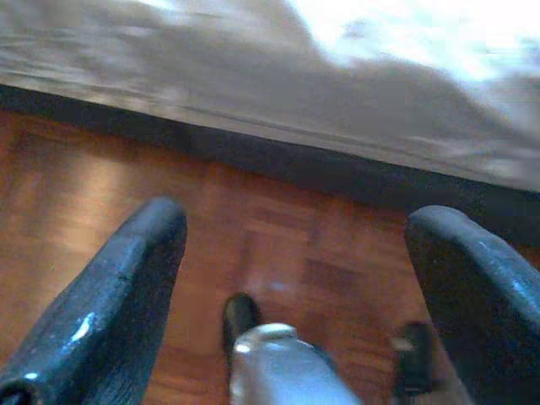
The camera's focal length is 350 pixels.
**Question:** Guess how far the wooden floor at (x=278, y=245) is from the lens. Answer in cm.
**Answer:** 65.5 cm

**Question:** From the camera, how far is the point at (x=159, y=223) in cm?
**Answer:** 8.1 cm

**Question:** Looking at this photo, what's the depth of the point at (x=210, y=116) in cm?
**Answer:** 41.8 cm

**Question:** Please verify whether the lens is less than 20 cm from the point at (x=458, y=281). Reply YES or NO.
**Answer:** YES

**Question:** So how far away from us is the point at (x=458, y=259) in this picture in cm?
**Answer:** 7.6 cm

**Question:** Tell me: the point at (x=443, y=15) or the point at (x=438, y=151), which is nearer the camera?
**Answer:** The point at (x=443, y=15)

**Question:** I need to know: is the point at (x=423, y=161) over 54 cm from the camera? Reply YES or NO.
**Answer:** NO

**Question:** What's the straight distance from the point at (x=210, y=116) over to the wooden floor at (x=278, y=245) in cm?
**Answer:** 31.5 cm

